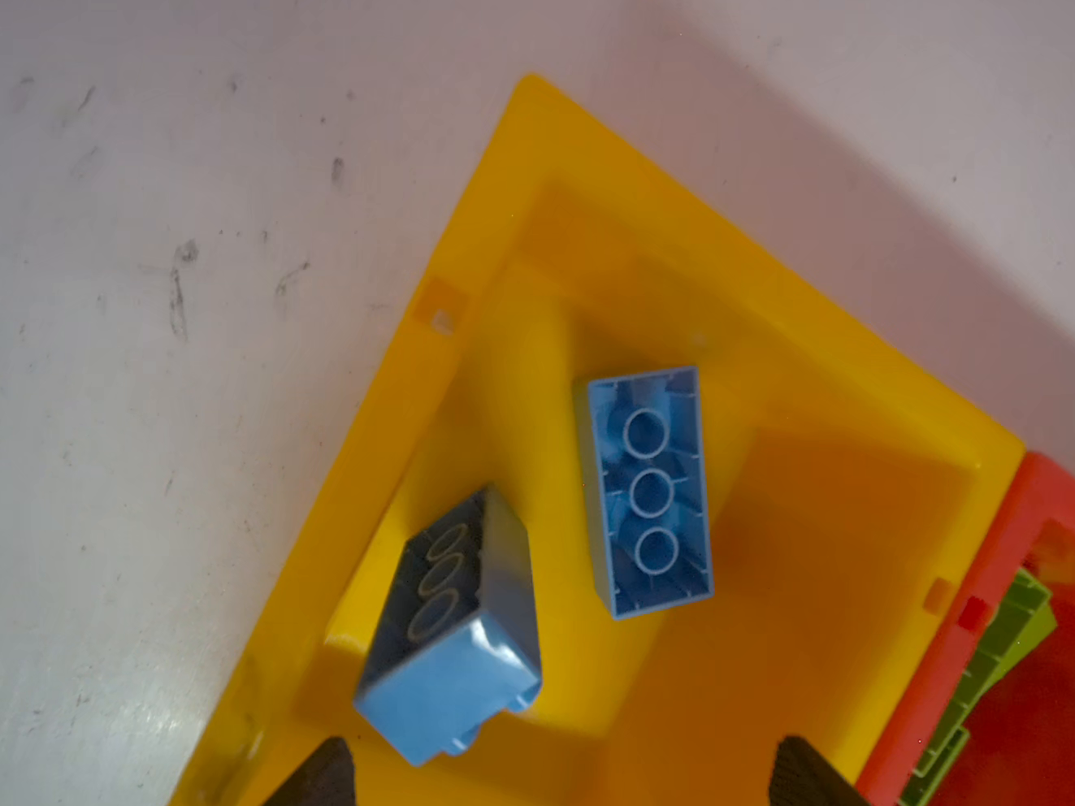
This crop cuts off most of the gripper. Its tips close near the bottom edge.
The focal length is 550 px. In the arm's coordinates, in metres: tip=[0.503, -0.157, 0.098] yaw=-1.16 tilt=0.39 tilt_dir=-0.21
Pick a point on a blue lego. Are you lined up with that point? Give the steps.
Blue lego: at (637, 415)
Going straight down, the gripper lands at: (495, 592)
Error right in the picture: about 0.037 m
Error up in the picture: about 0.053 m
Picture right, in the arm's axes = (cos(yaw), sin(yaw)) = (cos(-1.16), sin(-1.16)) = (0.399, -0.917)
Picture up, in the arm's axes = (-sin(yaw), cos(yaw)) = (0.917, 0.399)
Move = error right * picture right + error up * picture up = 0.037 * (0.399, -0.917) + 0.053 * (0.917, 0.399) = (0.063, -0.013) m
New position = tip + move = (0.503, -0.157) + (0.063, -0.013) = (0.566, -0.170) m
Distance to move = sqrt(0.063^2 + (-0.013)^2) = 0.064 m
Lined up (within 0.02 m)? 0.064 >= 0.02, so no
